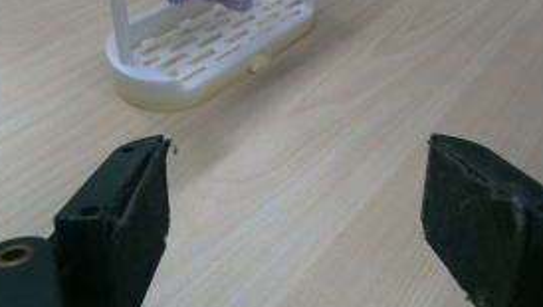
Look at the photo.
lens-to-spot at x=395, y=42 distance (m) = 0.323
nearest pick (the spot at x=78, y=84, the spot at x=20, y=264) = spot at x=20, y=264
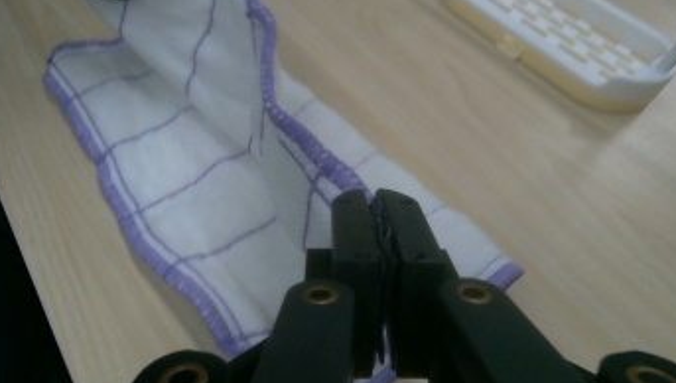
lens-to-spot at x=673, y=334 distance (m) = 0.189
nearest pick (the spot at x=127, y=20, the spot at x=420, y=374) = spot at x=420, y=374
